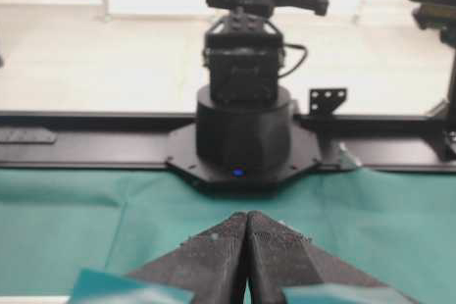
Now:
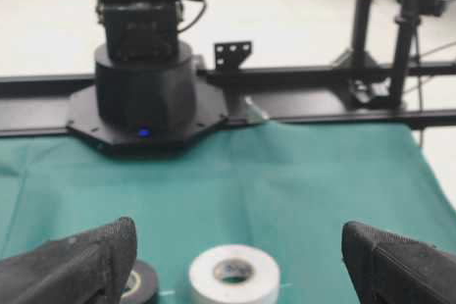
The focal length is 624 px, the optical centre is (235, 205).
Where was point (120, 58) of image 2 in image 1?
[221, 99]
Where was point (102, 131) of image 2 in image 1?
[199, 169]
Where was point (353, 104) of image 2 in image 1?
[447, 155]
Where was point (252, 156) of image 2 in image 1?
[344, 201]
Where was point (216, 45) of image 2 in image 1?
[311, 91]
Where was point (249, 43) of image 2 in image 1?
[344, 90]
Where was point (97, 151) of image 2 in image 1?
[193, 187]
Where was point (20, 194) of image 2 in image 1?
[119, 224]
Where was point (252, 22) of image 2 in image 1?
[340, 68]
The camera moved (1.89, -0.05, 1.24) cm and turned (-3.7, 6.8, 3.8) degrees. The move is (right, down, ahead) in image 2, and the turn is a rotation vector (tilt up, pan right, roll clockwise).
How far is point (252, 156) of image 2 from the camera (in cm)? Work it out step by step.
Same point in image 1: (344, 201)
Lens distortion: small
With the camera's turn undone = (344, 201) rotated by (3.7, -6.8, -3.8) degrees = (267, 156)
Disparity in x = 267 − 252 = 15 px
Pixels from centre = 267 − 235 = 32 px
Depth = (focal length × move right − pixels from centre × move ahead) ÷ disparity = (624 × 1.89 − 32 × 1.24) ÷ 15 = (1179.36 − 39.68) ÷ 15 = 1139.68 ÷ 15 = 76.0 cm
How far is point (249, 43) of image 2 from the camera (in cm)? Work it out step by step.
Same point in image 1: (344, 90)
Lens distortion: small
With the camera's turn undone = (344, 90) rotated by (3.7, -6.8, -3.8) degrees = (261, 45)
Disparity in x = 261 − 249 = 12 px
Pixels from centre = 261 − 235 = 26 px
Depth = (focal length × move right − pixels from centre × move ahead) ÷ disparity = (624 × 1.89 − 26 × 1.24) ÷ 12 = (1179.36 − 32.24) ÷ 12 = 1147.12 ÷ 12 = 95.6 cm
